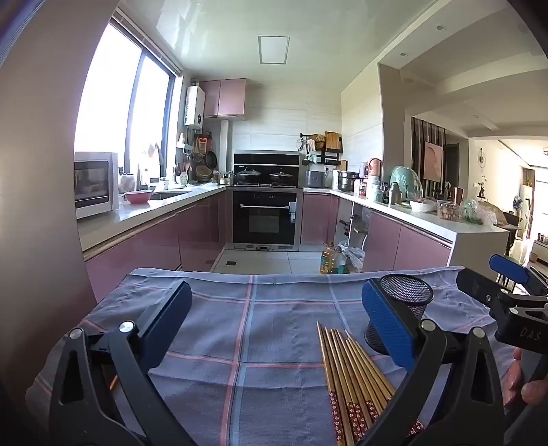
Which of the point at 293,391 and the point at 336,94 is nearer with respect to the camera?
the point at 293,391

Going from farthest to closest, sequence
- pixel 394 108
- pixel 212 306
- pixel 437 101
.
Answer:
pixel 437 101 → pixel 394 108 → pixel 212 306

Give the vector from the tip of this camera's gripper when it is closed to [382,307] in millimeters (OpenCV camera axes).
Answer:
(51, 6, -45)

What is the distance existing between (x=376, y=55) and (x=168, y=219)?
2404 millimetres

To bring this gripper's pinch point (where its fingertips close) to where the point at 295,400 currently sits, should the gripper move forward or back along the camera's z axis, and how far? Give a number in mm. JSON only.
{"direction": "forward", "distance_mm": 46}

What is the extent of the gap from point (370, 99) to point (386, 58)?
0.534 metres

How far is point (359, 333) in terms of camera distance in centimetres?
29.2

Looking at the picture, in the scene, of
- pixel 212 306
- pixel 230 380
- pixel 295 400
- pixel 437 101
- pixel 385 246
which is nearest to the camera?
pixel 295 400

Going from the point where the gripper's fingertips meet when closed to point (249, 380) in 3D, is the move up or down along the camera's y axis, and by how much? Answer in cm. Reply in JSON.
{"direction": "down", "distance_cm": 15.9}

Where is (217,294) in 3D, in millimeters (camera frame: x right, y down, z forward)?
(-116, 144, 390)

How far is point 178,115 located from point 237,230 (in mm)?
1602

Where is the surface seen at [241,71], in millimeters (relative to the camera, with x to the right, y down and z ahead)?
(-451, -1945, 2213)

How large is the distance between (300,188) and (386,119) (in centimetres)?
128.8

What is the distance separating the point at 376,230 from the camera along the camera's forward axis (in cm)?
136.4

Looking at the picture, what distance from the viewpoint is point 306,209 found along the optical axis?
8.380 ft

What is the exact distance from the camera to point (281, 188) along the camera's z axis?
248.1cm

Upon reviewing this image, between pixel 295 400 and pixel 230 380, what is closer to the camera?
pixel 295 400

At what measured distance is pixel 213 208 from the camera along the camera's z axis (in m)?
2.080

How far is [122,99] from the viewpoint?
1175mm

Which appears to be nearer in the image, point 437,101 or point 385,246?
point 385,246

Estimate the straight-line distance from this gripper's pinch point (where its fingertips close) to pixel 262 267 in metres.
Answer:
2.115

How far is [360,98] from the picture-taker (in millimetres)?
2111

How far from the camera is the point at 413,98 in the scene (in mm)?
2304

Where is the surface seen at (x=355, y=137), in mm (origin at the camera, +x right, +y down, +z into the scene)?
(1006, -1060, 2384)

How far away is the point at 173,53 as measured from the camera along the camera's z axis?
152.4 cm

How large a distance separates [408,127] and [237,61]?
2975 mm

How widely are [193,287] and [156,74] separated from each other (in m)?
2.361
